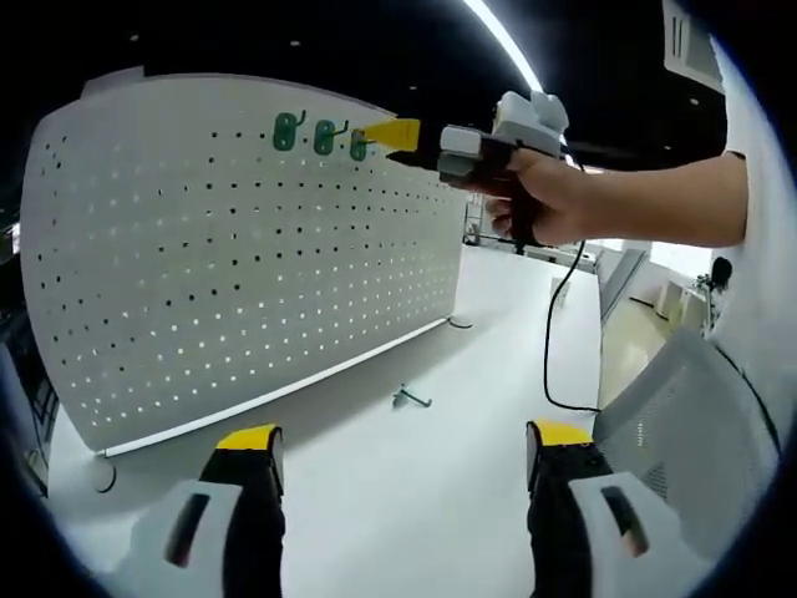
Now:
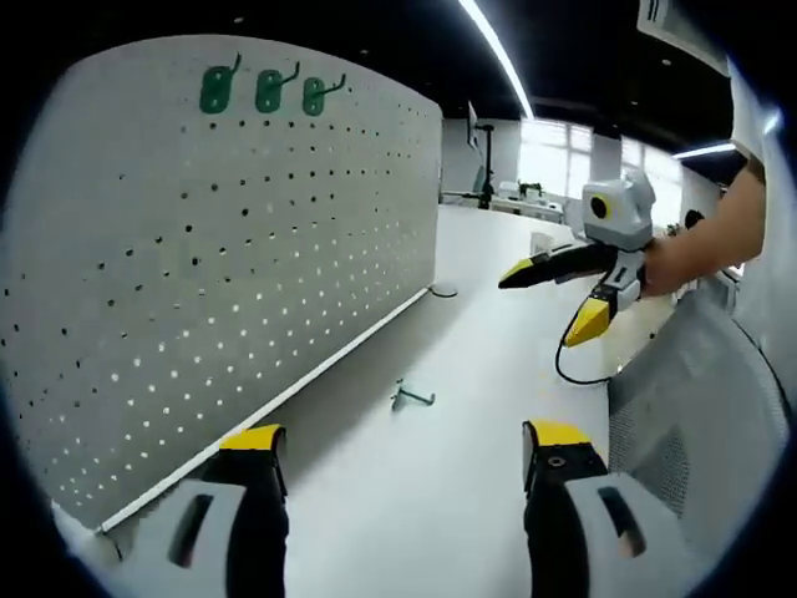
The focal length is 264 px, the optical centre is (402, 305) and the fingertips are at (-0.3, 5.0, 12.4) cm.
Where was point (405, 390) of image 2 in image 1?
[407, 392]
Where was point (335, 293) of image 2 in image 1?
[348, 310]
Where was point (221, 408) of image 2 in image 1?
[233, 383]
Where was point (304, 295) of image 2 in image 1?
[320, 306]
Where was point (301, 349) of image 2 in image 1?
[312, 351]
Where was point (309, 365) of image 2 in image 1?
[318, 366]
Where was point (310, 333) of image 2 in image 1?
[321, 339]
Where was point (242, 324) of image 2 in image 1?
[264, 319]
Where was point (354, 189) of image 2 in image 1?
[384, 223]
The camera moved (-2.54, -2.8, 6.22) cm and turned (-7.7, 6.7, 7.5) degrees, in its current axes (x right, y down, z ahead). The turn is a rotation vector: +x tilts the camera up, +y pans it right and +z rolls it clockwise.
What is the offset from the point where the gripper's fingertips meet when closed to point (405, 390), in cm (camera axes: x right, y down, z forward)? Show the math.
Match in image 1: (407, 392)
Lens distortion: small
Without the rotation = (407, 392) rotated by (7.7, -6.7, -7.5) degrees = (385, 355)
Disparity in y = 355 - 390 = -35 px
Pixels from centre = 355 - 305 = 50 px
Depth = (focal length * move down - pixels from centre * move ahead) / disparity = (264 * (-2.8) - 50 * 6.22) / (-35) = (-739.2 - 311) / (-35) = -1050.2 / (-35) = 30.0 cm
Right of the camera ~ 0.3 cm
Down from the camera ~ 10.1 cm
Offset = (right, down, depth) - fingertips = (0.3, 10.1, 30.0) - (-0.3, 5.0, 12.4) = (0.6, 5.1, 17.6) cm
Between the fingers? no
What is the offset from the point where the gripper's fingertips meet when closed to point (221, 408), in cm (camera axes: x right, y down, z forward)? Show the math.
Match in image 1: (233, 383)
Lens distortion: too large to triangulate
Depth by eye ~ 19.5 cm
Right of the camera ~ -17.5 cm
Down from the camera ~ 9.9 cm
Offset = (right, down, depth) - fingertips = (-17.5, 9.9, 19.5) - (-0.3, 5.0, 12.4) = (-17.2, 4.9, 7.1) cm
Between the fingers? no
